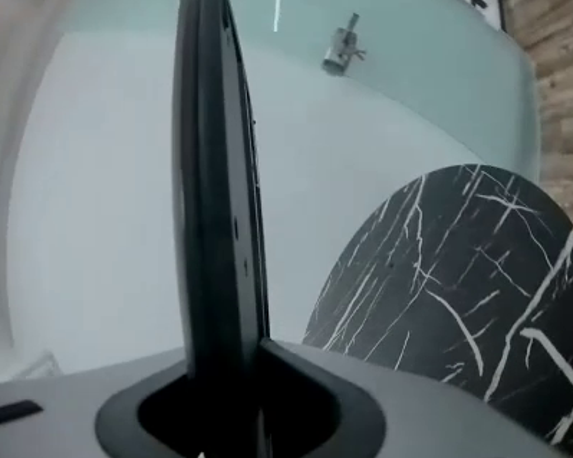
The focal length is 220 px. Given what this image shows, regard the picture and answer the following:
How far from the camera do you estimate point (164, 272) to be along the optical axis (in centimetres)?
78.8

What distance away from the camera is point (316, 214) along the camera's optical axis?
78.8 cm

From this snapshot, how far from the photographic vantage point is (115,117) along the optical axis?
69.3 cm

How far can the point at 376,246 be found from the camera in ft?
1.939

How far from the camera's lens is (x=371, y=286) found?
1.756 feet

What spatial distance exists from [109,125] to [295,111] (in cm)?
78.6

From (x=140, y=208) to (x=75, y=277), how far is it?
1.879 ft

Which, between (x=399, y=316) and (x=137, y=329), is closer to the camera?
(x=399, y=316)

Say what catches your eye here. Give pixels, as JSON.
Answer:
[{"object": "keyboard", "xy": [217, 187]}]

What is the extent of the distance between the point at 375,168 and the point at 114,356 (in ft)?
5.016

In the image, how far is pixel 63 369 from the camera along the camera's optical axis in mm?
828

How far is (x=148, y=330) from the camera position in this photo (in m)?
0.816

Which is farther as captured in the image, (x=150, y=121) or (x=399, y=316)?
(x=150, y=121)

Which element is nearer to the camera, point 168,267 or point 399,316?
point 399,316

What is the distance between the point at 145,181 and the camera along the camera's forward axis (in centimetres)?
74.0

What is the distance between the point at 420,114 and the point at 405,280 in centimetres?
68.2

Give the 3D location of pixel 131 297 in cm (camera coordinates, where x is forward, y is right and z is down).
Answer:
(79.3, -68.9, 31.6)

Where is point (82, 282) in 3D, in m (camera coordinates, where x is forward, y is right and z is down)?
(0.769, -1.001, 0.268)
